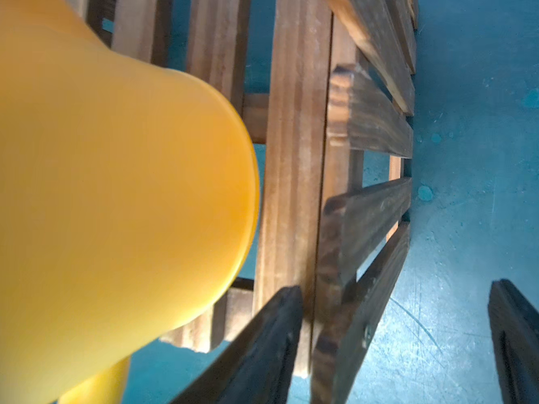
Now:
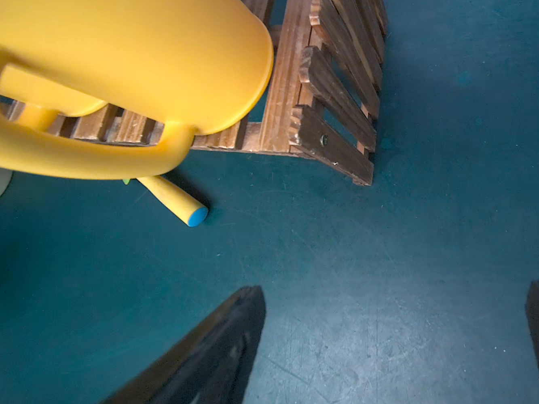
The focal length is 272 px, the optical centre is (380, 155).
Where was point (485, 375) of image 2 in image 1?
out of view
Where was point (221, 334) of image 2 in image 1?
on the gripper
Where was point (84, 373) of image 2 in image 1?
out of view
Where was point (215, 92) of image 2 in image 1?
[145, 324]
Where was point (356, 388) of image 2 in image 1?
out of view
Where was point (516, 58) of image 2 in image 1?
out of view
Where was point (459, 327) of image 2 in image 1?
out of view
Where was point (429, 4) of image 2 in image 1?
out of view
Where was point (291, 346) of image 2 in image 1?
out of view
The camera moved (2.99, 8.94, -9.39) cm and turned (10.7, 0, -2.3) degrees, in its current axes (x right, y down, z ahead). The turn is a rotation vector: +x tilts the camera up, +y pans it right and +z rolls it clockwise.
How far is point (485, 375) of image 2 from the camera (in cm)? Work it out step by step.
Same point in image 1: out of view, so can't triangulate
Estimated depth ≈ 25.0 cm
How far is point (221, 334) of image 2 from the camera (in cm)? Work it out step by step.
Same point in image 1: it moves with the camera, so can't triangulate
Estimated depth ≈ 7.7 cm
